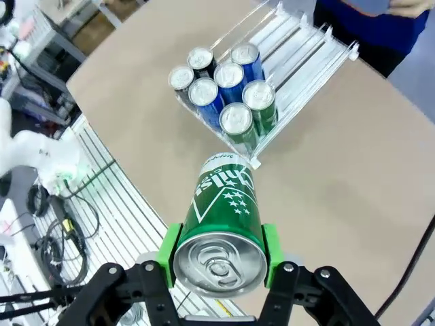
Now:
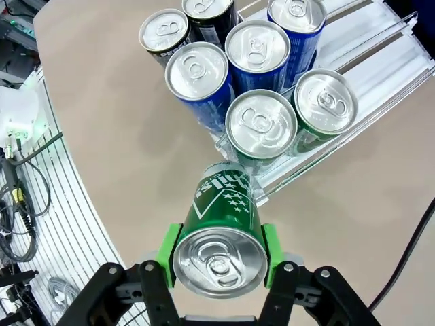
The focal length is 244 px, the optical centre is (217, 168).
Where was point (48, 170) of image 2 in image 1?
[95, 199]
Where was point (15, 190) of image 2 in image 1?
[65, 220]
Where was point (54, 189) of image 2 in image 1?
[102, 213]
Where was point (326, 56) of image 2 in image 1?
[276, 73]
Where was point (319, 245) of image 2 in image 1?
[300, 186]
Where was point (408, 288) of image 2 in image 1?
[382, 206]
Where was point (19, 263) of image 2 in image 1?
[69, 285]
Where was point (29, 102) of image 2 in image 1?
[71, 149]
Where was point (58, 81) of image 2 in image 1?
[103, 125]
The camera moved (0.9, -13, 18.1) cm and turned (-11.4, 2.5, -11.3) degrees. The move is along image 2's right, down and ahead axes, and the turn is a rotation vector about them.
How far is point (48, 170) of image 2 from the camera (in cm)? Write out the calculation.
Same point in image 1: (95, 199)
Lens distortion: too large to triangulate
Depth by eye ≈ 54.1 cm
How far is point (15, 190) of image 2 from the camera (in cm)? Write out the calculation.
Same point in image 1: (65, 220)
Lens distortion: too large to triangulate
Depth by eye ≈ 51.6 cm
